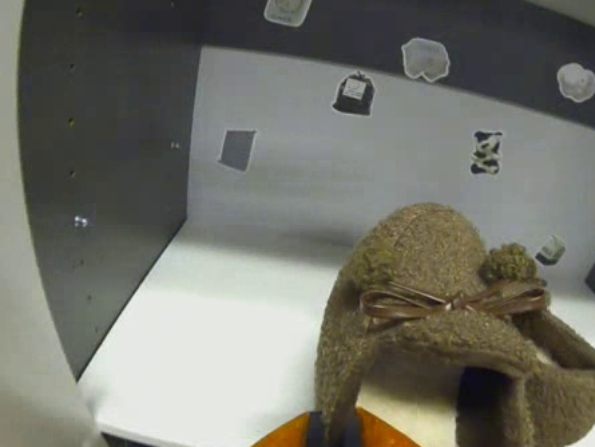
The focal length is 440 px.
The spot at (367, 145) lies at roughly 40.7 centimeters from the camera.
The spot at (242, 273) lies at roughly 39.4 centimeters from the camera.
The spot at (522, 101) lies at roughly 36.7 centimeters from the camera.
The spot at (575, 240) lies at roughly 44.3 centimeters from the camera.
